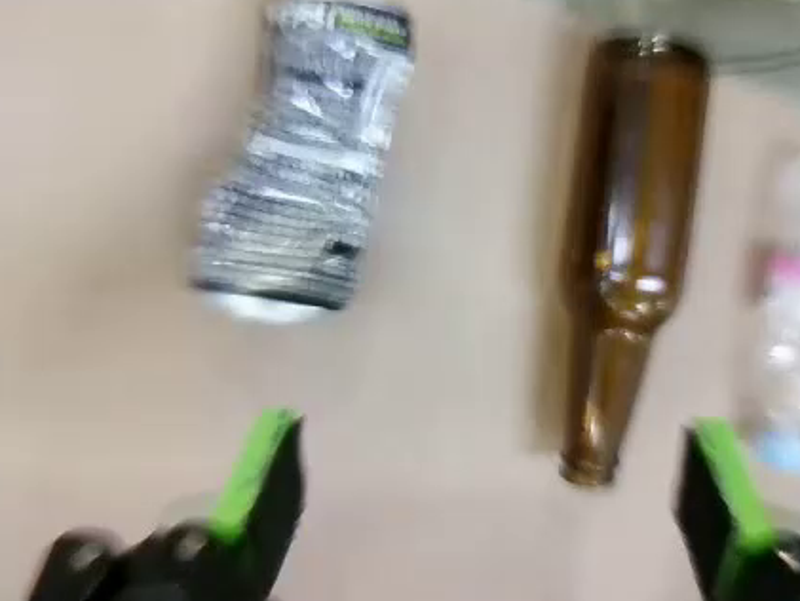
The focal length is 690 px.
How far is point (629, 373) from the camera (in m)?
0.277
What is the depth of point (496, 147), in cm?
28.6
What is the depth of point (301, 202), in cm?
21.8
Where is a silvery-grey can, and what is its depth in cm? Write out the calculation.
Location: (285, 221)
Edges: (246, 142), (381, 176)
Size in pixels = √((381 − 246)² + (176 − 142)²) = 139 px
Real size ≈ 4.6 cm
Depth = focal length × real size / size in pixels = 690 × 4.6 / 139 = 22.8 cm
